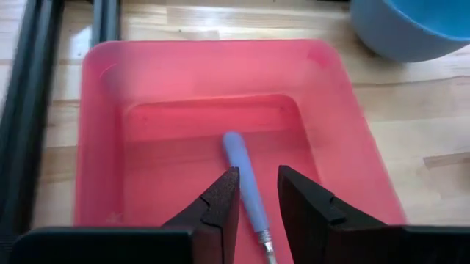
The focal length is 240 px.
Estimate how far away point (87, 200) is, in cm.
13.0
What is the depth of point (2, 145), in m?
0.159
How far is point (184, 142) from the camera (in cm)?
20.8
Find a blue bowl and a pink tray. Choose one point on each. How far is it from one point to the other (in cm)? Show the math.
Blue bowl: at (413, 30), depth ≈ 22.3 cm
Pink tray: at (173, 92), depth ≈ 21.2 cm
Offset in the image plane ≈ 23.2 cm
Depth offset = 22.3 − 21.2 = 1.1 cm
Total distance = √(offset in the image plane² + depth offset²) = √(23.2² + 1.1²) = 23.2 cm
